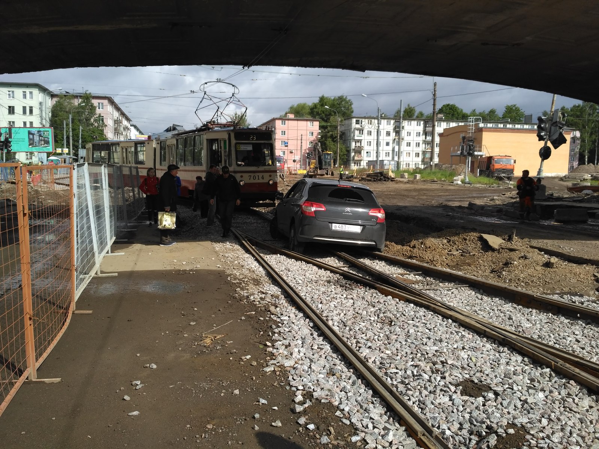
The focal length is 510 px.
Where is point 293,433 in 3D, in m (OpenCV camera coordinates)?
(-0.04, 1.50, 3.63)

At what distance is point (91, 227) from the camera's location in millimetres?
8531

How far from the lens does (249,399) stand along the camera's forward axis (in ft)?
13.6

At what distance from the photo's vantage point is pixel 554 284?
8.31m

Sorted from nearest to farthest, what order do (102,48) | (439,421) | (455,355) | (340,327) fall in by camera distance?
(439,421), (455,355), (340,327), (102,48)

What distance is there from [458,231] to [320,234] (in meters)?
4.37

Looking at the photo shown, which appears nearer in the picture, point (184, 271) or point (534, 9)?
point (184, 271)

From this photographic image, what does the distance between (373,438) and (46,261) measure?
6.09m

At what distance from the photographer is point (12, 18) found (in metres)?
11.7

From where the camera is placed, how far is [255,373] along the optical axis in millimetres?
4691

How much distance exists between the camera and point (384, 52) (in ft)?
52.8

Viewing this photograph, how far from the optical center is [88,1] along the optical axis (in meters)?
11.0

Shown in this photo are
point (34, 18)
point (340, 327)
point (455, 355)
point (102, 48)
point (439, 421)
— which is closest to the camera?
point (439, 421)

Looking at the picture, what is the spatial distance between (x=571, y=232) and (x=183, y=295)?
444 inches

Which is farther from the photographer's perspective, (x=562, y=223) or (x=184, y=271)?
(x=562, y=223)

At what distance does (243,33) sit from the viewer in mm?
14117

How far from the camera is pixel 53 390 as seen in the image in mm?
4207

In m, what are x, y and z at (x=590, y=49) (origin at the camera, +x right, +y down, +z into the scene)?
(8.33, -5.02, 14.48)

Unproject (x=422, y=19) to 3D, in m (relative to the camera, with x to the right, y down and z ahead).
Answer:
(3.09, -5.18, 12.76)

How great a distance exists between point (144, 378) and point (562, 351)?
13.3 ft

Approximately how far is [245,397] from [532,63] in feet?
53.2

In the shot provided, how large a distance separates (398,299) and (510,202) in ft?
66.9

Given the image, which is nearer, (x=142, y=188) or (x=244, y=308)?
(x=244, y=308)
